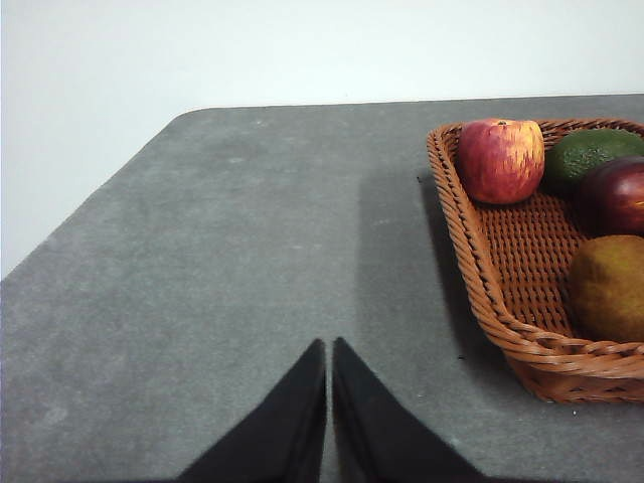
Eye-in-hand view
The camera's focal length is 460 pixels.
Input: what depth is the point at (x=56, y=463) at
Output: ~22.5 centimetres
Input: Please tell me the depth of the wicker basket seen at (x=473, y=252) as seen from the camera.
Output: ~25.3 centimetres
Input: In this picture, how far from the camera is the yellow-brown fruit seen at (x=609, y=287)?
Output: ~24.7 centimetres
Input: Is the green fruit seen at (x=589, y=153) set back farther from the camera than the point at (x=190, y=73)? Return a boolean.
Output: false
